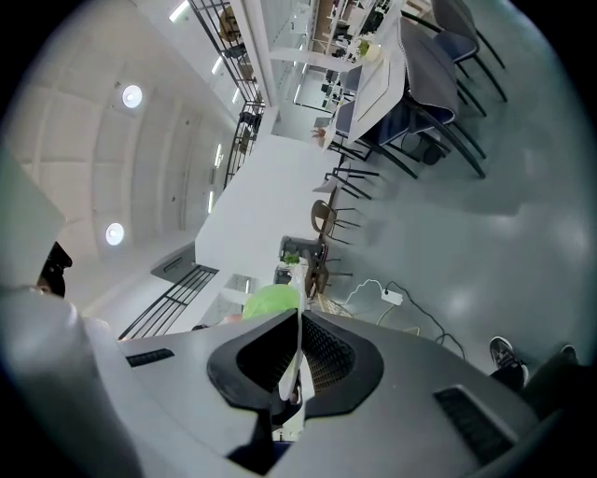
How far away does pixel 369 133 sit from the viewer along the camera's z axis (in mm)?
911

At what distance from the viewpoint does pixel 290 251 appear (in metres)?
3.20

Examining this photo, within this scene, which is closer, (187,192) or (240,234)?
(240,234)

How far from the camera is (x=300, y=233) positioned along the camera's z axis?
3390mm

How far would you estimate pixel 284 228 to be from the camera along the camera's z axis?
339.1cm

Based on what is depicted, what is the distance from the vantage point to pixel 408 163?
111.9 centimetres

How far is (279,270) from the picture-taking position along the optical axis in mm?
3485

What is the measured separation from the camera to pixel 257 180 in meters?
3.20

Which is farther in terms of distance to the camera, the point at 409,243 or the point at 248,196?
the point at 248,196

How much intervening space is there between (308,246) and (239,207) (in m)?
2.00

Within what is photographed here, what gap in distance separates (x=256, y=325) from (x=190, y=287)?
4299mm

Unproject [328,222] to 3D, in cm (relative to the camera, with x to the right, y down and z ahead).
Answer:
(49.2, -33.9, 233.3)

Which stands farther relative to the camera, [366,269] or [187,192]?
[187,192]

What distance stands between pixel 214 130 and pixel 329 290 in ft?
23.67

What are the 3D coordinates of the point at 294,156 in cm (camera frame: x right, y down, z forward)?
(-13.0, -206.7, 305.4)

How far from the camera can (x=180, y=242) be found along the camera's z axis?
13.503 ft

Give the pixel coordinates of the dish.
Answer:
(298, 352)

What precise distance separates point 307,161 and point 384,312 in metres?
3.29

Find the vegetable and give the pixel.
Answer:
[270, 302]
